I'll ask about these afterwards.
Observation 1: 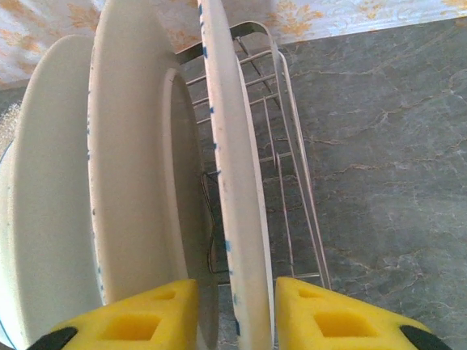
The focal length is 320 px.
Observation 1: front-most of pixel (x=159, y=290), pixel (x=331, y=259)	pixel (x=159, y=290)
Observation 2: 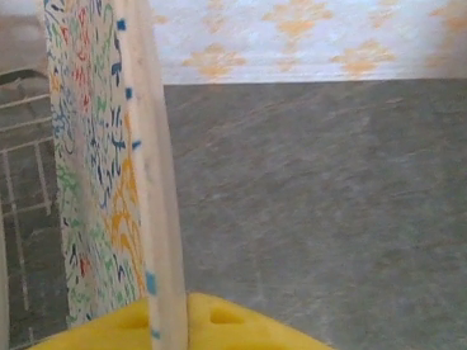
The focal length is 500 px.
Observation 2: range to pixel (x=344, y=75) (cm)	51
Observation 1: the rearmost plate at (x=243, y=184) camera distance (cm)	8
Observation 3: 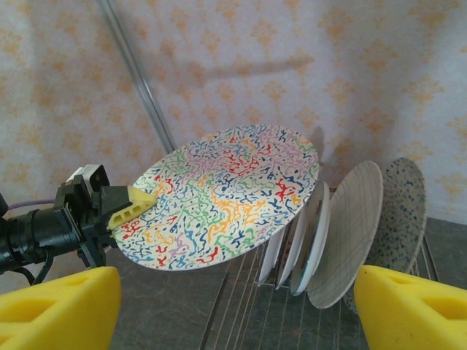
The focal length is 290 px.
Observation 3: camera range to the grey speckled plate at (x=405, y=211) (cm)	40
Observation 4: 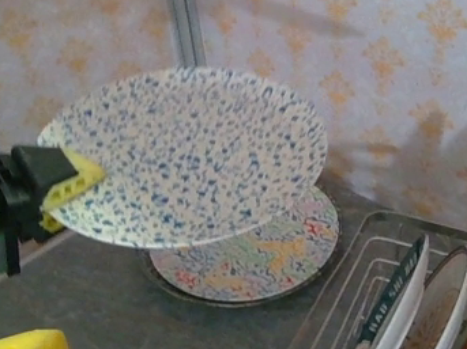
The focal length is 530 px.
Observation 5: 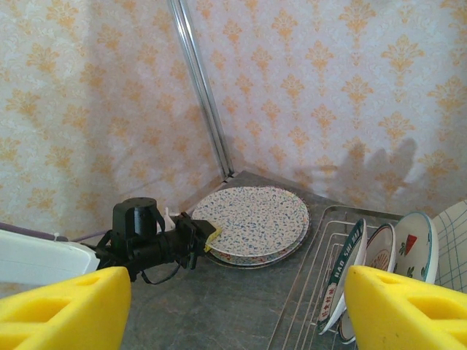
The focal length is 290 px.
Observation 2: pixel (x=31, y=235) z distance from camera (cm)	43
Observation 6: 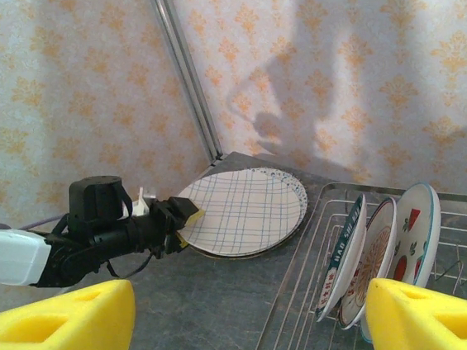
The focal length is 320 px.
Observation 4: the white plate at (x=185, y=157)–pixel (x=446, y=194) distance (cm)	37
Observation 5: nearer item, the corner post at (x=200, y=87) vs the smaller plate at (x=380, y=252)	smaller plate
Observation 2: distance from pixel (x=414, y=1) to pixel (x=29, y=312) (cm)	41
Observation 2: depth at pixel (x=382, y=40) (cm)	46
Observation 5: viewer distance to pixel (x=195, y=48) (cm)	74
